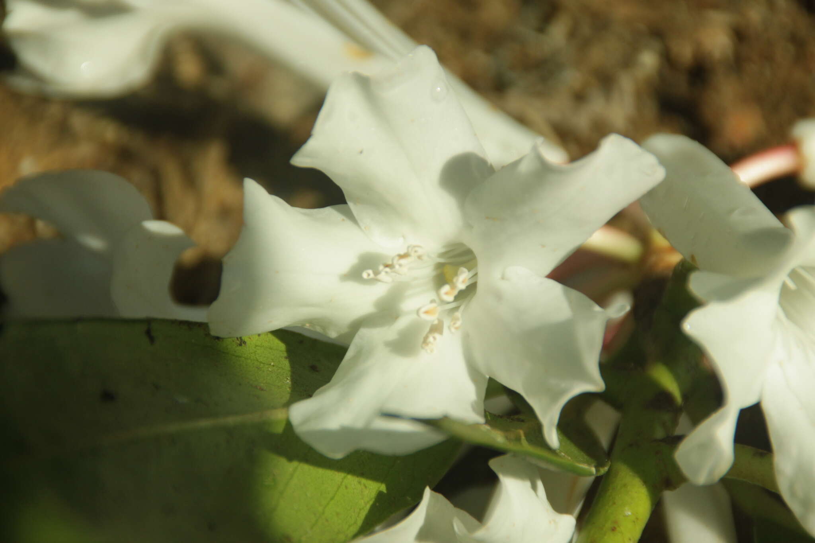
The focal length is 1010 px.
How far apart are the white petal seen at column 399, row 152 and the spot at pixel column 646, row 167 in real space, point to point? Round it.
The estimated distance from the spot at pixel column 646, row 167 to the white petal seen at column 399, row 152 is 4 centimeters.

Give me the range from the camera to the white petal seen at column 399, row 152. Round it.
The depth of the white petal seen at column 399, row 152 is 15 centimeters.

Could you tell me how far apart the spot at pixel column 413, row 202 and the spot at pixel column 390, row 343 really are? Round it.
Going straight from the spot at pixel column 413, row 202 to the spot at pixel column 390, row 343 covers 2 centimeters.

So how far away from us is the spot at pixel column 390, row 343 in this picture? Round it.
Looking through the camera, the spot at pixel column 390, row 343 is about 16 centimeters away.

